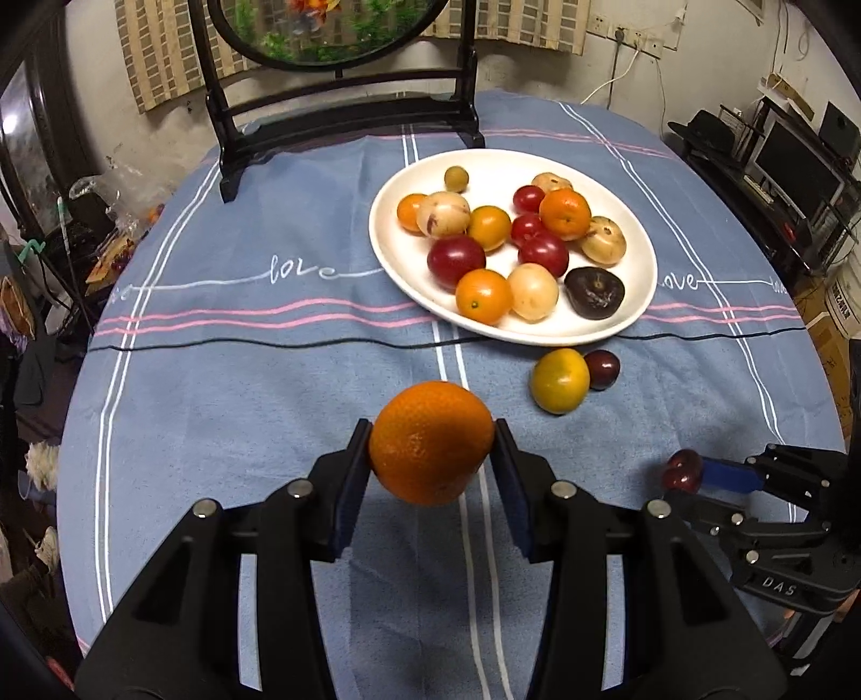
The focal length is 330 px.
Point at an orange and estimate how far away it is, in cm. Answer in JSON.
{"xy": [431, 443], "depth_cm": 9.6}
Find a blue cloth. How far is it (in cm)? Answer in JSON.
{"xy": [242, 388], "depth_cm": 20.6}
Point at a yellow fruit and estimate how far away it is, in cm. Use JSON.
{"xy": [558, 380], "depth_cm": 18.6}
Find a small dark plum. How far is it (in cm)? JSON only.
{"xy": [603, 369], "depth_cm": 19.5}
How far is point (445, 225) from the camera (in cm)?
23.0
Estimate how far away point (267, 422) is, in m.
0.195
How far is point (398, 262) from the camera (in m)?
0.248
